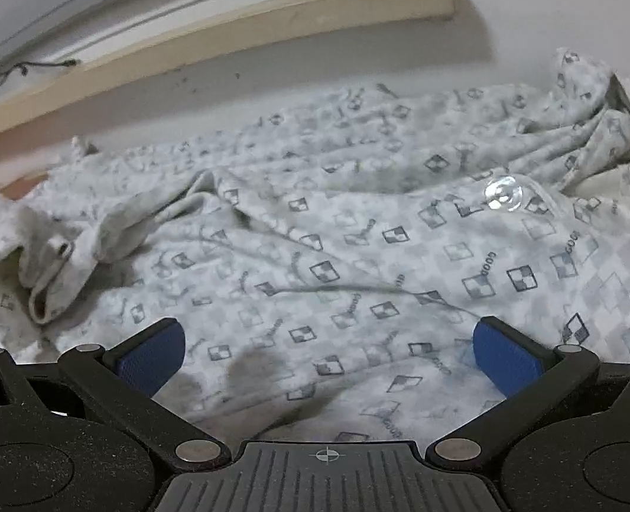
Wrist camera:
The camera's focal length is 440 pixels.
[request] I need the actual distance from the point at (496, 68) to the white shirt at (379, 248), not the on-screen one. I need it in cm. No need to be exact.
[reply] Close to 21 cm.
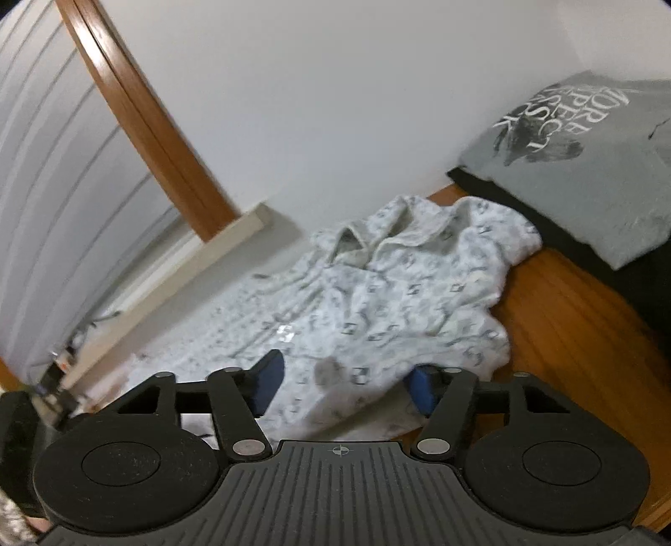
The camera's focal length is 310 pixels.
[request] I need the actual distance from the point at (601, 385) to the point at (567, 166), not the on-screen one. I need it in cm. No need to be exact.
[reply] Close to 17 cm.
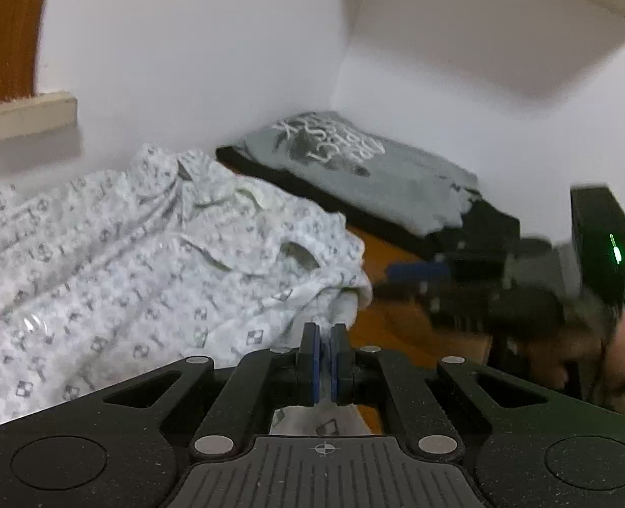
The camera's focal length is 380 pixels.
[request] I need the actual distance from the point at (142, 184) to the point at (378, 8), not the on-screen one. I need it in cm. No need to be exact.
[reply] Close to 58 cm.
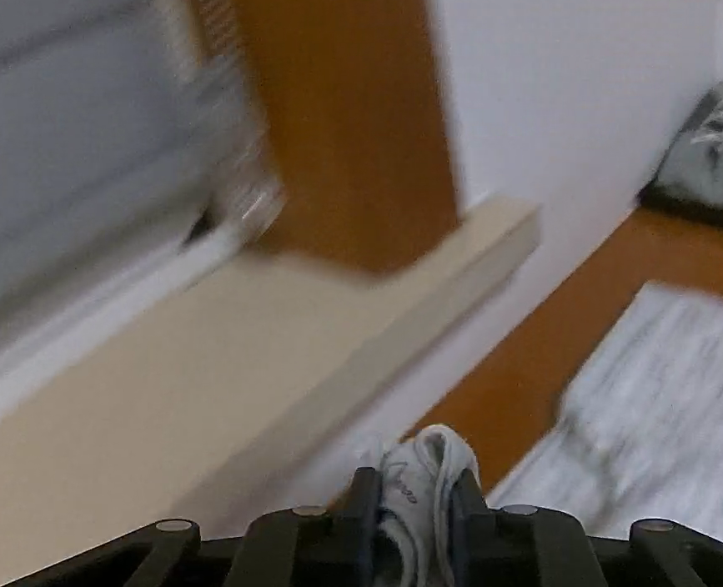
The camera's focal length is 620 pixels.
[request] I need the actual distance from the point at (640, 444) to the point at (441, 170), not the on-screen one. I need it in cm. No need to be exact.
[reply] Close to 19 cm.
